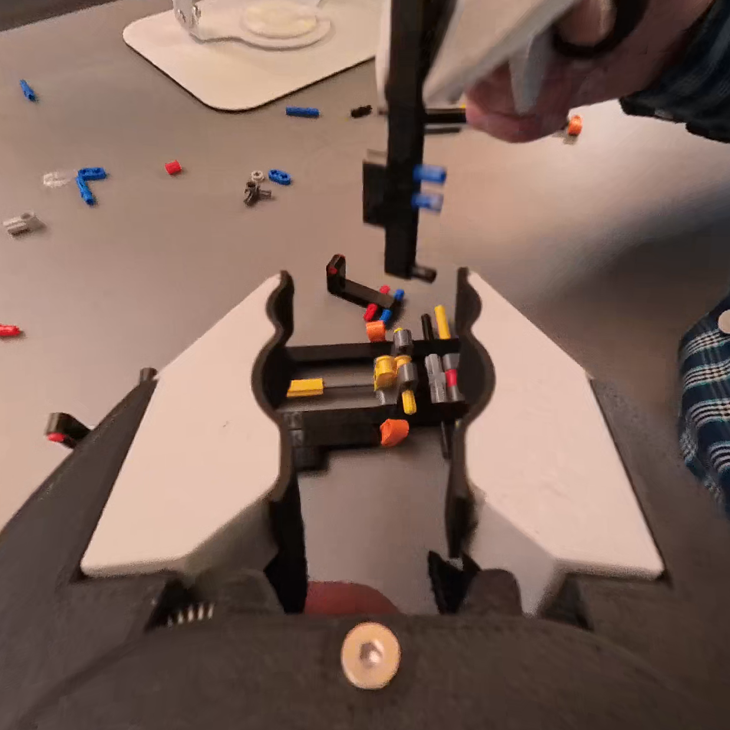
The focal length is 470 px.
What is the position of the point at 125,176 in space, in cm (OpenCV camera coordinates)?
(-15.0, -12.1, 29.1)

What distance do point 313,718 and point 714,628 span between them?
46 mm

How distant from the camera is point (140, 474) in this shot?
0.247ft

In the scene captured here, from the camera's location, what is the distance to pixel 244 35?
0.370 meters

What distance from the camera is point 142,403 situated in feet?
0.287

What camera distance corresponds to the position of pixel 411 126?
4.66 inches

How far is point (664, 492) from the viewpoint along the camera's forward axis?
0.071 meters

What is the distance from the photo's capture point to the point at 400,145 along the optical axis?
0.122m

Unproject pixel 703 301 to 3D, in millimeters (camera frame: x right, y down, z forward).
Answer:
(187, -37, 256)

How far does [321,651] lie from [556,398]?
5.8cm

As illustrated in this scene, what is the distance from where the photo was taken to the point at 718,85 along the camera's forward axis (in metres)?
0.205

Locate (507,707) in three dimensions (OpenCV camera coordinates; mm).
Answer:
(14, 32, 48)

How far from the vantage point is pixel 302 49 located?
1.219 feet

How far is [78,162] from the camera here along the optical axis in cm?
29.7
